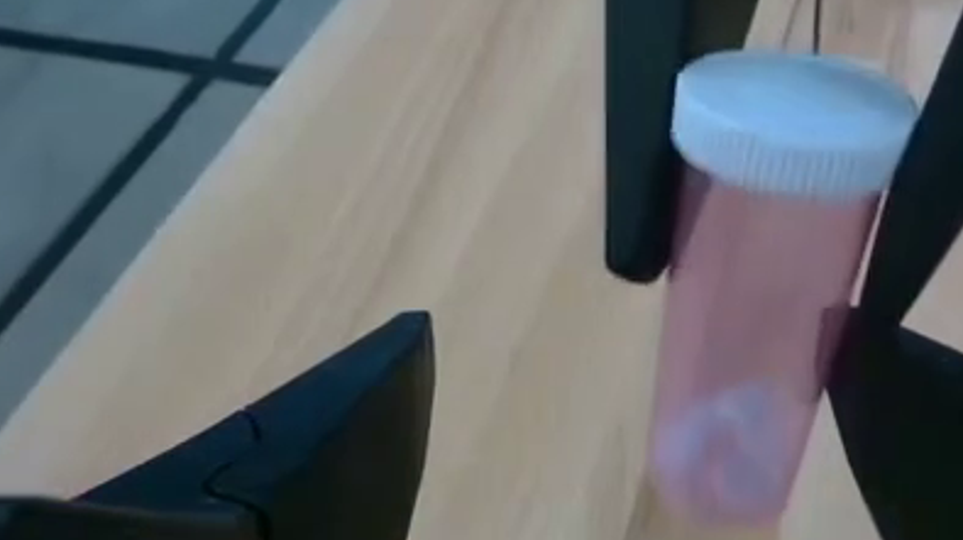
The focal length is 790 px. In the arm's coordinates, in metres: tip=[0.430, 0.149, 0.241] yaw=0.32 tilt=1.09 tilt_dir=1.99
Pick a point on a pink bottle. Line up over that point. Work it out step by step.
Pink bottle: pixel (795, 123)
Where the gripper would land: (628, 345)
Error right in the image: about 0.022 m
Error up in the image: about 0.003 m
Image right, in the arm's axes = (cos(yaw), sin(yaw)) = (cos(0.32), sin(0.32)) = (0.949, 0.315)
Image up, in the arm's axes = (-sin(yaw), cos(yaw)) = (-0.315, 0.949)
Move = error right * image right + error up * image up = 0.022 * (0.949, 0.315) + 0.003 * (-0.315, 0.949) = (0.020, 0.010) m
Target = tip + move = (0.430, 0.149) + (0.020, 0.010) = (0.450, 0.159) m
Length of the move = sqrt(0.020^2 + 0.010^2) = 0.022 m
Lined up already (within 0.02 m)? 0.022 >= 0.02, so no
